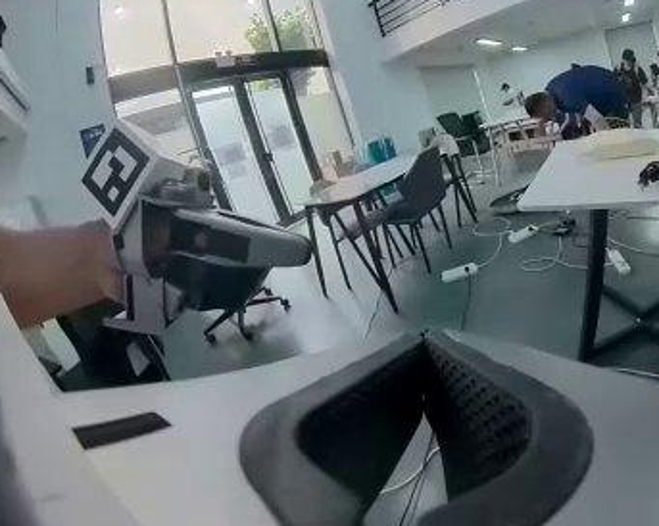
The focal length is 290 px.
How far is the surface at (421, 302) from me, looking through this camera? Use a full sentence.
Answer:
From the viewpoint of this photo, the surface at (421, 302) is 1.74 meters away.
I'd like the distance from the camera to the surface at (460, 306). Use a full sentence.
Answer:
From where the picture was taken, the surface at (460, 306) is about 1.54 meters away.
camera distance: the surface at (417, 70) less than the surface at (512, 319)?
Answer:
no
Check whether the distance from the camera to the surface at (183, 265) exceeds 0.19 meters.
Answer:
yes
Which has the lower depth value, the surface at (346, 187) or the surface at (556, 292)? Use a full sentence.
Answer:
Of the surface at (346, 187) and the surface at (556, 292), the lower depth value goes to the surface at (556, 292).
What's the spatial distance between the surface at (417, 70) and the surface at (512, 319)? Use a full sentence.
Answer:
A straight line from the surface at (417, 70) to the surface at (512, 319) would be 6.48 meters long.
